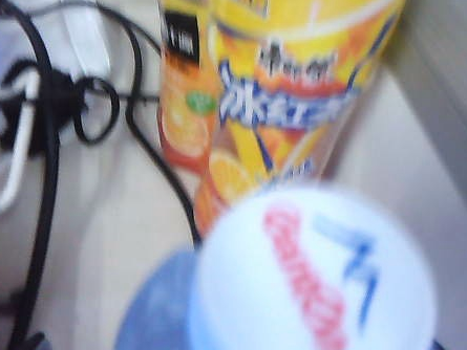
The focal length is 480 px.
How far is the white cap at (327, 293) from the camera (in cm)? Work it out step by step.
Actual size ≈ 3.3 cm
Endpoints: (192, 293), (433, 293)
Size in pixels = 433 - 192 = 241 px
Distance = focal length * actual size / size in pixels = 480 * 3.3 / 241 = 6.6 cm
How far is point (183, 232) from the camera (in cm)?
27.0
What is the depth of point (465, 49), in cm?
15.2
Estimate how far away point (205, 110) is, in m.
0.25
